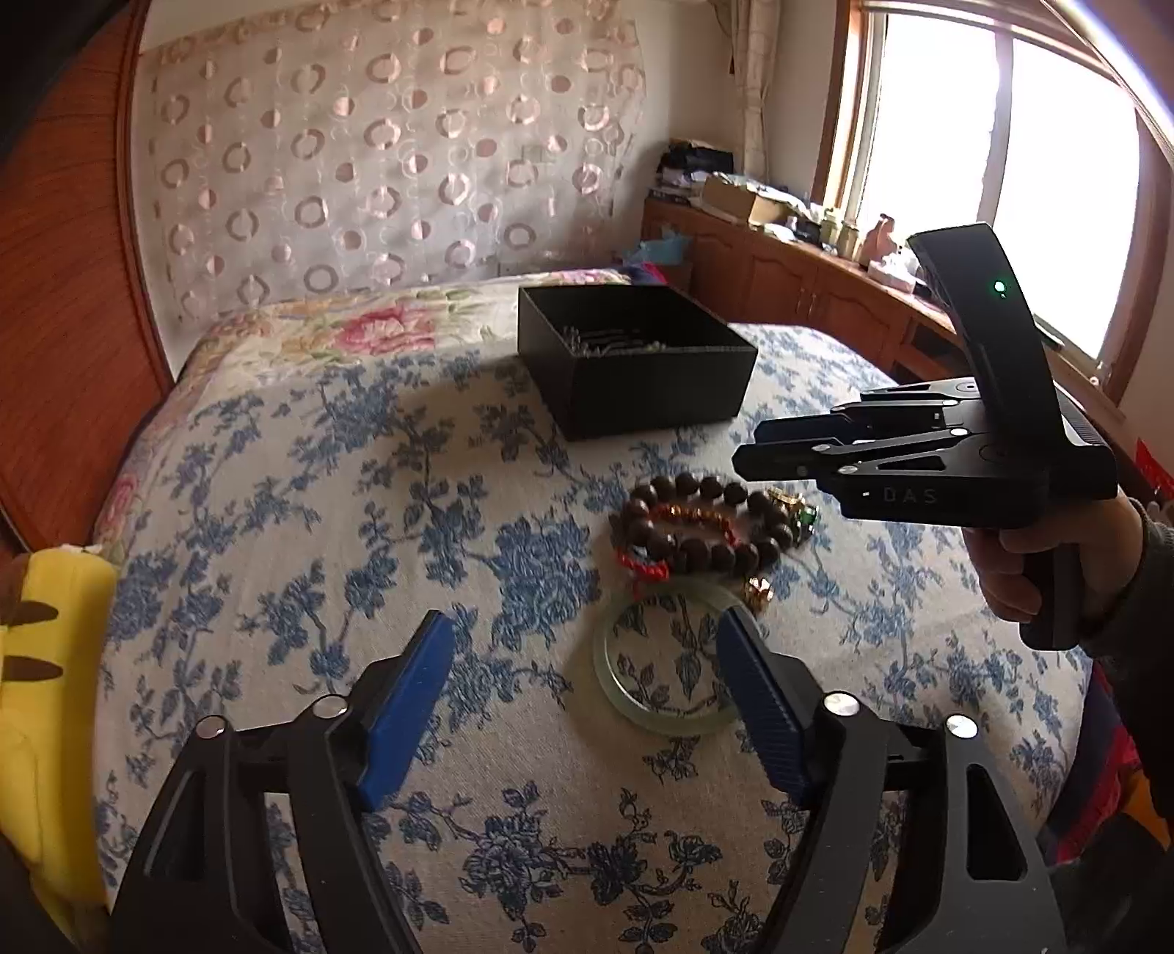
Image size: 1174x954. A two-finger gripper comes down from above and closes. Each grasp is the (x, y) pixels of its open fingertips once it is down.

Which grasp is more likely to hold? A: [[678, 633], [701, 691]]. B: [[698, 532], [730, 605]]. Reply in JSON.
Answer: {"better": "B", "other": "misses"}

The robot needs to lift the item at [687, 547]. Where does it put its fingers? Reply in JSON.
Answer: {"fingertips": [[686, 603], [700, 535]]}

